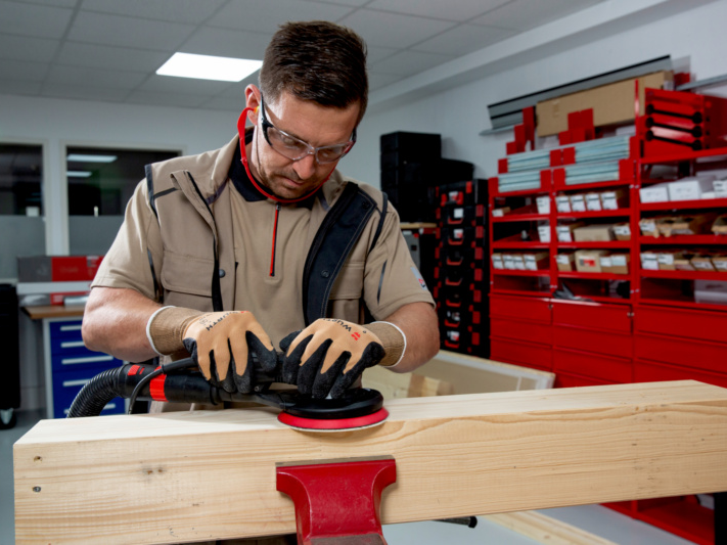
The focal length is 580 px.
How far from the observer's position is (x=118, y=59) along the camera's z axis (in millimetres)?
4593

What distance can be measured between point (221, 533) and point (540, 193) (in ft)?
12.1

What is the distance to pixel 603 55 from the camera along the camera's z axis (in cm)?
387

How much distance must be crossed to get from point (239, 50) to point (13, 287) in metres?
2.62

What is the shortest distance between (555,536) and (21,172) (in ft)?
18.8

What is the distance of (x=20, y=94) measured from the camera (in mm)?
5645

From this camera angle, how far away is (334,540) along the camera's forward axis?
0.68 m

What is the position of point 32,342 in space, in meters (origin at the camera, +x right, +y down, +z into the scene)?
(-3.10, 0.65, 5.49)

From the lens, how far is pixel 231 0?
3.47 metres

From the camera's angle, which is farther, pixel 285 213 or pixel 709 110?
pixel 709 110

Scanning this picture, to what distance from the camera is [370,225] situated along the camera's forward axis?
1314 millimetres

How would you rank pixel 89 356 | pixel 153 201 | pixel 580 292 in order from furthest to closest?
pixel 89 356
pixel 580 292
pixel 153 201

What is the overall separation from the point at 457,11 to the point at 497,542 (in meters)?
3.05

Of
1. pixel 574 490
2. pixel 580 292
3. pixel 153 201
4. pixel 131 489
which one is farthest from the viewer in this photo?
pixel 580 292

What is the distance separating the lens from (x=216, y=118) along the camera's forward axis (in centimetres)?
662

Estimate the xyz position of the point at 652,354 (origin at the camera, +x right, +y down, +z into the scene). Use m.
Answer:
(1.51, 0.43, 3.02)

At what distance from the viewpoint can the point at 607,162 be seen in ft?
10.7

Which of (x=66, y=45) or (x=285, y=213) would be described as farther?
(x=66, y=45)

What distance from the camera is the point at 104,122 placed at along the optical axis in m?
6.05

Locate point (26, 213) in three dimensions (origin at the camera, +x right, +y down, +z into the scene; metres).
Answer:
(-3.29, -0.58, 5.72)

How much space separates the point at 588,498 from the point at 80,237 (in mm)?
6086

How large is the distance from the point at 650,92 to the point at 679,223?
0.72 meters

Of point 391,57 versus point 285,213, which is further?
point 391,57
